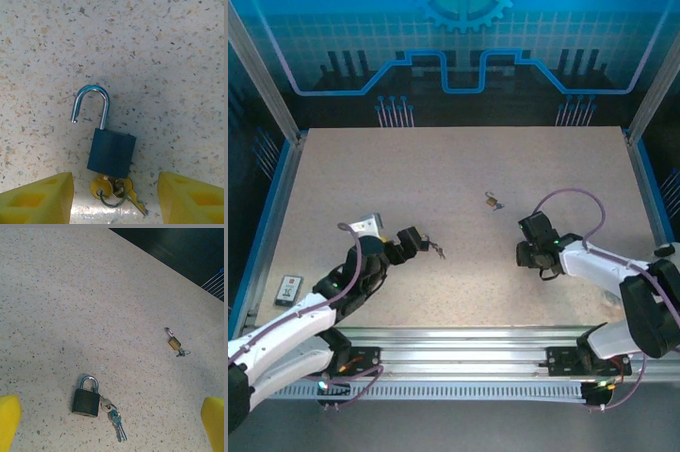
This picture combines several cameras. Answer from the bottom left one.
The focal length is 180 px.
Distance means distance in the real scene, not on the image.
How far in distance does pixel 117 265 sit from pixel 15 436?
1.268ft

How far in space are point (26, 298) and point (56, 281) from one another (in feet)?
0.23

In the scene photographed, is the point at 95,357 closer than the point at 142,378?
Yes

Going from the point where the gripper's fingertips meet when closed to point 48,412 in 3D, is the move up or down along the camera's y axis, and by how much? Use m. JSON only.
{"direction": "down", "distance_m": 0.048}

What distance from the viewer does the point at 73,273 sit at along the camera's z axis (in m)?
0.34

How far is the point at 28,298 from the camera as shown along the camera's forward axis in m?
0.26

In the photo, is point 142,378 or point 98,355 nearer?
point 98,355

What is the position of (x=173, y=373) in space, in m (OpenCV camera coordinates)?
(0.119, 0.066, 0.355)

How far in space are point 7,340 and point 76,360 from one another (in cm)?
9.1

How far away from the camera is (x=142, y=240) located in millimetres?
532

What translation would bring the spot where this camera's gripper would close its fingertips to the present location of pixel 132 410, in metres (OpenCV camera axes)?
(0.030, 0.068, 0.171)

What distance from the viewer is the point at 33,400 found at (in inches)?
7.85

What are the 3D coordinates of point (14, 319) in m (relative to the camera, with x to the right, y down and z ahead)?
(-0.127, -0.027, 0.231)

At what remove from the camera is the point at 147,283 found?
0.47 meters

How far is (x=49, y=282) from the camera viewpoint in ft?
0.96

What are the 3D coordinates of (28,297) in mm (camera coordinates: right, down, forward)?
(-121, -62, 258)

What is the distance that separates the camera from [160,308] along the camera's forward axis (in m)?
0.45

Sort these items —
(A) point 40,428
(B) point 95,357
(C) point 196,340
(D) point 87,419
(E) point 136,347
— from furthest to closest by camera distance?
(C) point 196,340, (E) point 136,347, (B) point 95,357, (D) point 87,419, (A) point 40,428

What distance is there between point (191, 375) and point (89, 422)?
25.6cm

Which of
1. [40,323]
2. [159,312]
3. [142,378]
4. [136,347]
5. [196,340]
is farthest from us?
[196,340]

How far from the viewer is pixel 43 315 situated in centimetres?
25.7

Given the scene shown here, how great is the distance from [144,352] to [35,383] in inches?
7.79

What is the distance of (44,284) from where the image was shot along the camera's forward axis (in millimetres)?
284

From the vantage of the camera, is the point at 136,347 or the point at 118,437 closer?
the point at 118,437

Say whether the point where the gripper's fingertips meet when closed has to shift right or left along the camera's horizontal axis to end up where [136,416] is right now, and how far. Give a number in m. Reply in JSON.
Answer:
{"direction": "right", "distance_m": 0.037}

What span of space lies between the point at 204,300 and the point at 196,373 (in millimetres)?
351

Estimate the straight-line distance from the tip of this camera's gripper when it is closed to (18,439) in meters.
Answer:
0.14
